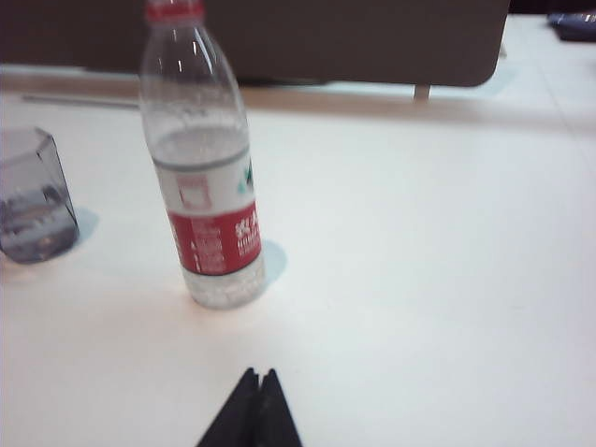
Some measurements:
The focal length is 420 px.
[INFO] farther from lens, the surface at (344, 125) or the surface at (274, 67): surface at (274, 67)
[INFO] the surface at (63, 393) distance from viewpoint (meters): 0.28
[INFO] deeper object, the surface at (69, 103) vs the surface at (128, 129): surface at (69, 103)
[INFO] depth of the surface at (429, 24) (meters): 0.61
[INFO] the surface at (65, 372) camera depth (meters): 0.29
